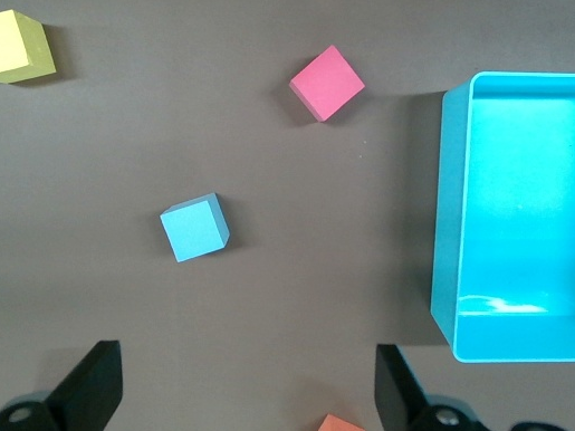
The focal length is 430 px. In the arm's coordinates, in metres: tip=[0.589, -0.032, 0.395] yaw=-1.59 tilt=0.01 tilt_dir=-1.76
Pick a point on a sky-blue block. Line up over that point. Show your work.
Sky-blue block: pixel (194, 222)
Spot straight below the gripper: (267, 206)
Gap right in the picture ≈ -0.083 m
Gap up in the picture ≈ -0.009 m
Picture right, in the arm's axes = (cos(yaw), sin(yaw)) = (cos(-1.59), sin(-1.59)) = (-0.019, -1.000)
Picture up, in the arm's axes = (-sin(yaw), cos(yaw)) = (1.000, -0.019)
Move = gap right × picture right + gap up × picture up = -0.083 × (-0.019, -1.000) + (-0.009) × (1.000, -0.019) = (-0.007, 0.083) m
Goal = tip + move = (0.589, -0.032) + (-0.007, 0.083) = (0.582, 0.051) m
Length of the move = √((-0.007)² + 0.083²) = 0.083 m
Lined up before moving (within 0.02 m)? 0.083 ≥ 0.02, so no
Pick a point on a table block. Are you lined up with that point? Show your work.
Table block: pixel (328, 82)
Spot straight below the gripper: (267, 206)
Gap right in the picture ≈ 0.070 m
Gap up in the picture ≈ 0.147 m
Picture right, in the arm's axes = (cos(yaw), sin(yaw)) = (cos(-1.59), sin(-1.59)) = (-0.019, -1.000)
Picture up, in the arm's axes = (-sin(yaw), cos(yaw)) = (1.000, -0.019)
Move = gap right × picture right + gap up × picture up = 0.070 × (-0.019, -1.000) + 0.147 × (1.000, -0.019) = (0.146, -0.073) m
Goal = tip + move = (0.589, -0.032) + (0.146, -0.073) = (0.735, -0.105) m
Length of the move = √(0.146² + (-0.073)²) = 0.163 m
Lined up (within 0.02 m)? 0.163 ≥ 0.02, so no
